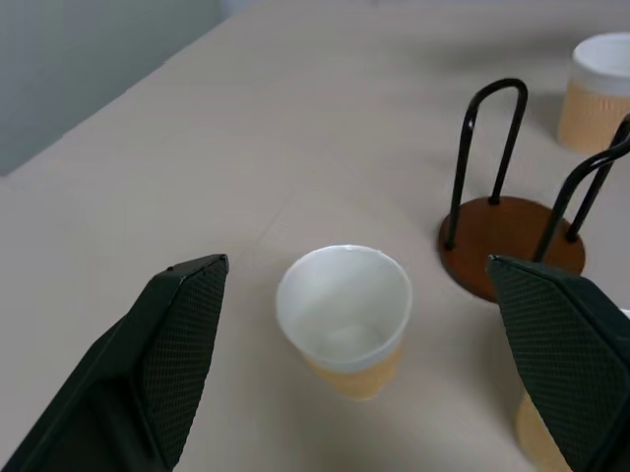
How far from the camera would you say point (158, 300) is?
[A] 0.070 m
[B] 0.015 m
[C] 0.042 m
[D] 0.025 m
A
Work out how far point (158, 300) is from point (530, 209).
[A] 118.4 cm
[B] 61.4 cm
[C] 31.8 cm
C
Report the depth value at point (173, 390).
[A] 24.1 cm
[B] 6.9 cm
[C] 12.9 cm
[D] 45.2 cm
B
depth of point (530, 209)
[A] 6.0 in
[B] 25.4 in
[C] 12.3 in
C
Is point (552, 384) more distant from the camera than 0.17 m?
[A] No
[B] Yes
A
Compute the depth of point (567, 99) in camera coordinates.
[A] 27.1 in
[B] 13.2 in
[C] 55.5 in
B
